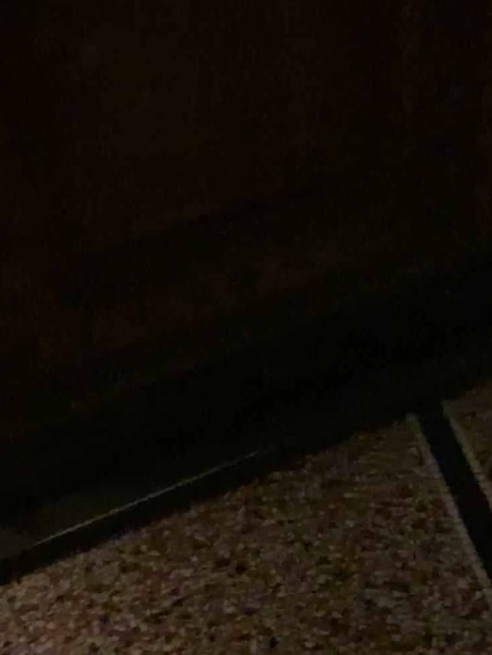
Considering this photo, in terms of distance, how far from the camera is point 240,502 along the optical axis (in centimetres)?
178

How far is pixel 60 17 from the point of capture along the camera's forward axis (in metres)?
1.27

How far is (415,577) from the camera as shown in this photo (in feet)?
5.41

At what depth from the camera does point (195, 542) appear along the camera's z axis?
1725mm

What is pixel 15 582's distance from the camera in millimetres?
1683

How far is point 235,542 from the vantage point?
1720mm

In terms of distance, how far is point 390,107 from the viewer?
5.22 ft

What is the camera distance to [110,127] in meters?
1.39
